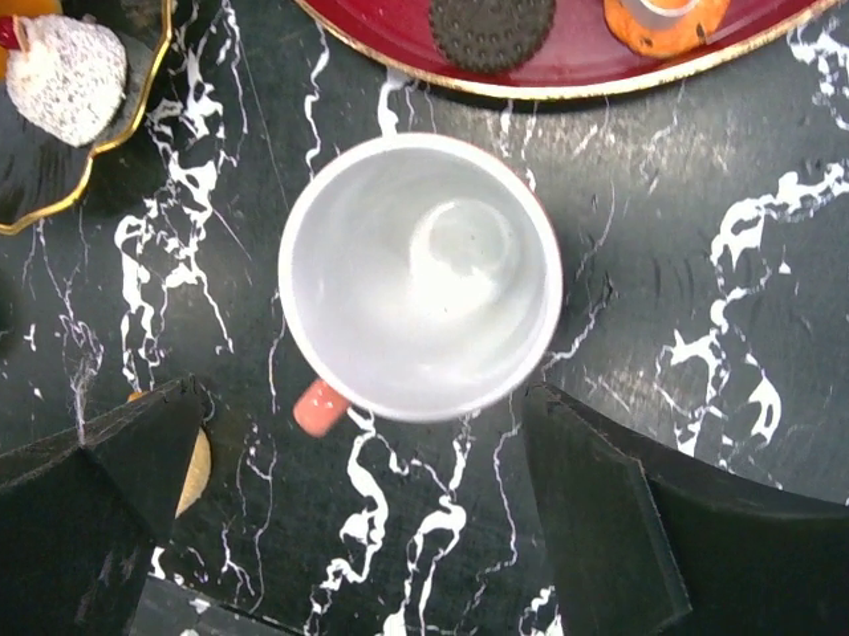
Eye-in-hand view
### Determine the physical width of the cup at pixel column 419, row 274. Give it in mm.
81 mm

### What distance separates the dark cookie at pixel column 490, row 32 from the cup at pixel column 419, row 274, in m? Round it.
0.10 m

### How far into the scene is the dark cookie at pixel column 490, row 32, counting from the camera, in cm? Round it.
23 cm

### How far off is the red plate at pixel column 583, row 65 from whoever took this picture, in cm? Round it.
23 cm

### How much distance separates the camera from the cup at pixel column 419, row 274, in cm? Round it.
26 cm

